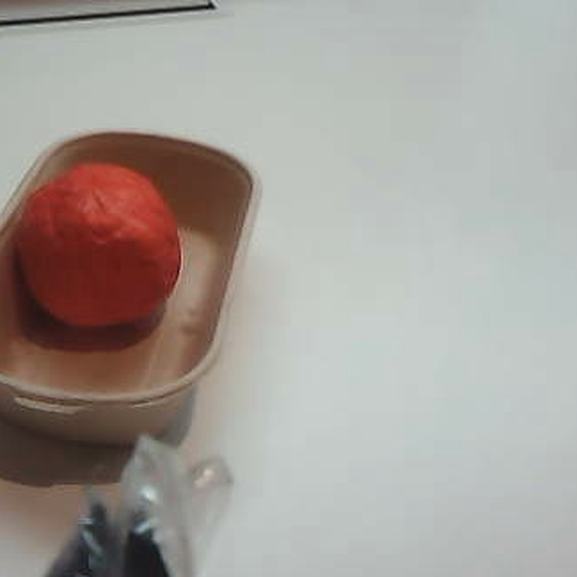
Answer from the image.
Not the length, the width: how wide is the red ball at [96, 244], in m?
0.070 m.
